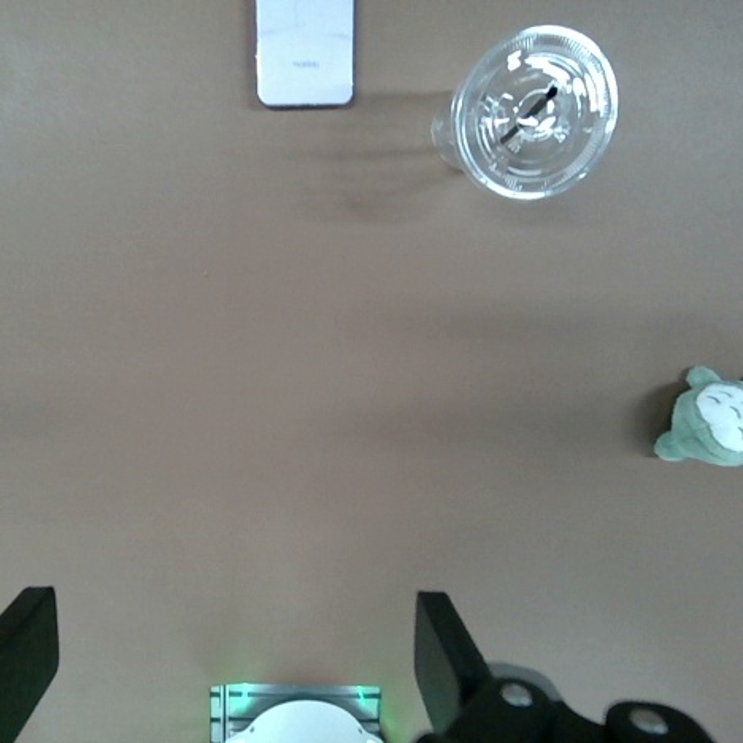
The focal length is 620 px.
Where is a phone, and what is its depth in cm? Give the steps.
Pixel: (305, 35)
Edges: (256, 53), (353, 53)
Size in the image = 353 − 256 = 97 px
Physical size ≈ 7.5 cm
Depth = focal length × physical size ÷ size in the image = 620 × 7.5 ÷ 97 = 47.9 cm
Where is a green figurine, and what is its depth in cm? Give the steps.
Pixel: (726, 421)
Edges: (717, 465), (728, 381)
Size in the image = √((728 − 717)² + (465 − 381)²) = 85 px
Physical size ≈ 7.5 cm
Depth = focal length × physical size ÷ size in the image = 620 × 7.5 ÷ 85 = 54.7 cm
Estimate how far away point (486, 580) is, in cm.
65.1
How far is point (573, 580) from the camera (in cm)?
65.2
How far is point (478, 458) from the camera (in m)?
0.60
